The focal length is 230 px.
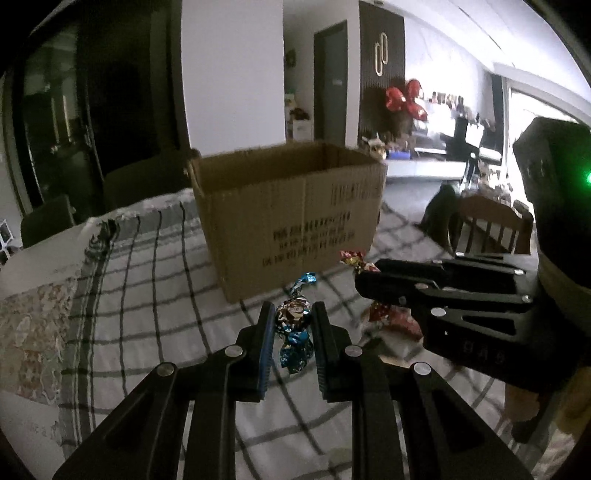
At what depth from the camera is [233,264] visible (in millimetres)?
237

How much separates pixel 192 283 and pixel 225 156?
0.19 metres

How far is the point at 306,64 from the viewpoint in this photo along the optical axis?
2680 mm

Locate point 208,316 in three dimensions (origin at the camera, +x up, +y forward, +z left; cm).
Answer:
(-8.1, 26.1, 10.5)

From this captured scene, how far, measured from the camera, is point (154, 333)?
0.770 ft

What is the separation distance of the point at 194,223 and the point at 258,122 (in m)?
1.05

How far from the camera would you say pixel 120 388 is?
0.548 ft

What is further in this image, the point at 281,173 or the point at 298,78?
the point at 298,78

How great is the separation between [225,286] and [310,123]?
3.53 m

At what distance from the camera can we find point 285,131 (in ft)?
4.26

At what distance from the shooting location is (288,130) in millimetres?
3266

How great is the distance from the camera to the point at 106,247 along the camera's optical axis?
1.244 feet

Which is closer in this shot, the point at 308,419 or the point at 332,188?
the point at 308,419

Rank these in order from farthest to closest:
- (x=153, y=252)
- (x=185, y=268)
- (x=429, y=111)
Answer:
(x=429, y=111), (x=153, y=252), (x=185, y=268)

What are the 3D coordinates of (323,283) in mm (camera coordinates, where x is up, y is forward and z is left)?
(-43, 305, -41)

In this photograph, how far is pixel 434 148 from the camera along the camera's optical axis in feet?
8.49

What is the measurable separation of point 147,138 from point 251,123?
71.0cm

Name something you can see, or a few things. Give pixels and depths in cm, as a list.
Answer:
- black-and-white checked tablecloth (148, 303): 27.2 cm
- red wrapper (399, 318): 23.5 cm
